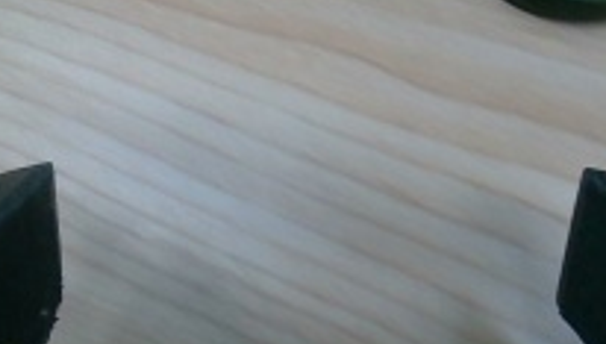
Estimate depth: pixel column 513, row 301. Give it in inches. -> 4.7
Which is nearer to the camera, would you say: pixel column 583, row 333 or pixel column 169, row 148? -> pixel column 583, row 333
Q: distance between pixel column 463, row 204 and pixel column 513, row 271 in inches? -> 0.6
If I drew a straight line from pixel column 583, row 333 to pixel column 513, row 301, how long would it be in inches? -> 0.6
